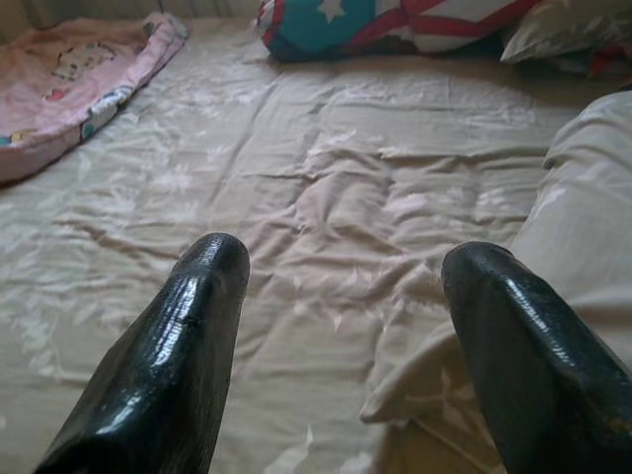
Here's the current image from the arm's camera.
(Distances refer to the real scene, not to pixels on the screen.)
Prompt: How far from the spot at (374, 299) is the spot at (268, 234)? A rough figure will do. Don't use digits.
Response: twenty centimetres

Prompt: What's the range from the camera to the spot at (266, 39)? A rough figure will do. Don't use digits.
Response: one hundred six centimetres

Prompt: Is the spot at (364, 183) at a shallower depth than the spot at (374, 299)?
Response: no

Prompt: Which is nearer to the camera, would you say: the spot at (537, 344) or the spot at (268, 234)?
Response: the spot at (537, 344)

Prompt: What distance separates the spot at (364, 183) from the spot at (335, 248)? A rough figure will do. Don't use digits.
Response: seventeen centimetres

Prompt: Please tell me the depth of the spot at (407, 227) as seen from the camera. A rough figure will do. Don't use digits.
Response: sixty centimetres

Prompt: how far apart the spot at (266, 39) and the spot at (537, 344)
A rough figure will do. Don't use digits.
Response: one hundred fifteen centimetres

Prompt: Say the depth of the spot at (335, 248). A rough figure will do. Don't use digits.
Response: fifty-eight centimetres

